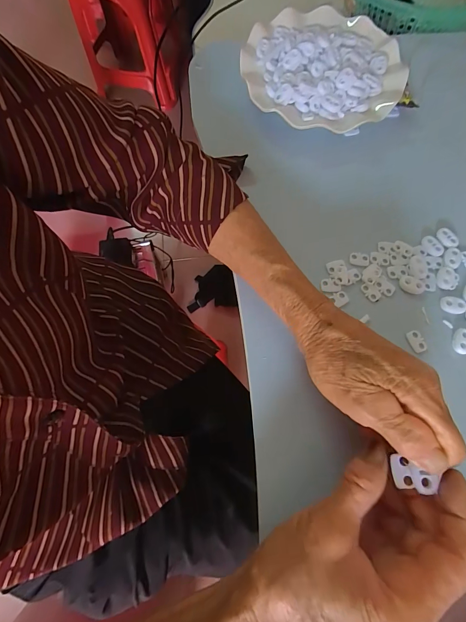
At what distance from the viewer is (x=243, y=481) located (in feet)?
1.185

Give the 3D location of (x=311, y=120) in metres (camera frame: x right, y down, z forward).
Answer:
(0.083, -0.200, 0.308)

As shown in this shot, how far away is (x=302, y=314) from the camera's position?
0.215 metres

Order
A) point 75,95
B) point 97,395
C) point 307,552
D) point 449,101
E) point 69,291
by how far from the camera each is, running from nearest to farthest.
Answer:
1. point 307,552
2. point 75,95
3. point 69,291
4. point 97,395
5. point 449,101

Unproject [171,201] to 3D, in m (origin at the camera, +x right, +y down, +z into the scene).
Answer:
(-0.051, -0.093, 0.261)

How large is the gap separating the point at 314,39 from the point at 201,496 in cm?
51.0

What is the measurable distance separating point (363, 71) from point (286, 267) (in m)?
0.260

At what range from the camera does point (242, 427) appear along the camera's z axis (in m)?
0.413

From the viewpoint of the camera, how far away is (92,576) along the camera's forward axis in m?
0.333

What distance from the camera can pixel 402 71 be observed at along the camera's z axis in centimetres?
31.6

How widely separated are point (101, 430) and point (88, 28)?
235.7 centimetres

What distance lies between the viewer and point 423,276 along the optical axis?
27.5 cm

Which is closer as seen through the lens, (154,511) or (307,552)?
(307,552)

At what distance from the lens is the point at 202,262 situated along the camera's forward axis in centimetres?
107.6

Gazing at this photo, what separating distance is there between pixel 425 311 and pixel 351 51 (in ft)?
0.962

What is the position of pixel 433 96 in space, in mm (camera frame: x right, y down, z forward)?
(232, -248, 329)

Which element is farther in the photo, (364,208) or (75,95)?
(364,208)

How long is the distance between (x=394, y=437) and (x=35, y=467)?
25.7 centimetres

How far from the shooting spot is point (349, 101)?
12.19 inches

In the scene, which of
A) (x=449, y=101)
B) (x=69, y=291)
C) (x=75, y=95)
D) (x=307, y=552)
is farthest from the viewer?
(x=449, y=101)

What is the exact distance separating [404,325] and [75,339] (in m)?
0.284

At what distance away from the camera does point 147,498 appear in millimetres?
338

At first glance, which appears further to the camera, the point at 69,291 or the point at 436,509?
the point at 69,291
